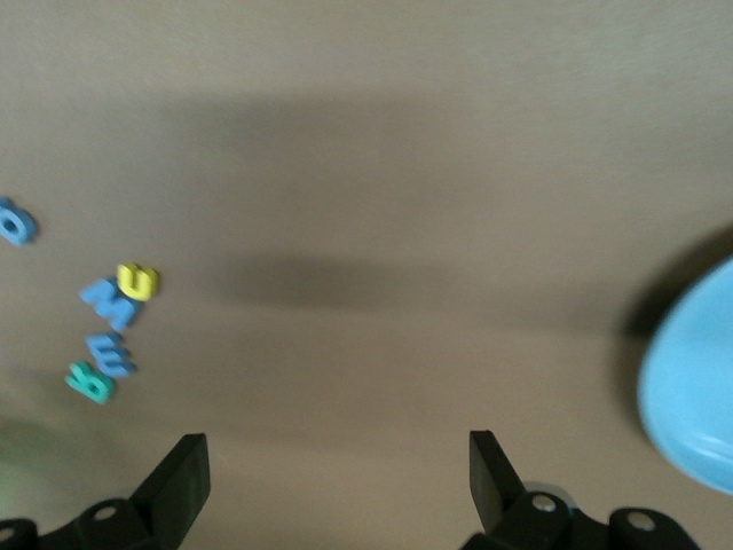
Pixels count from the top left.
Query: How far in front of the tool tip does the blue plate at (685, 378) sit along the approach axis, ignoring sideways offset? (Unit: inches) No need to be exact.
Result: about 4 inches
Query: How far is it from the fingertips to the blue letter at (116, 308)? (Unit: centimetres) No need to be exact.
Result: about 25 centimetres
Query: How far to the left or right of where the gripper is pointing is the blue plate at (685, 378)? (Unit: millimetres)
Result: 211 millimetres right
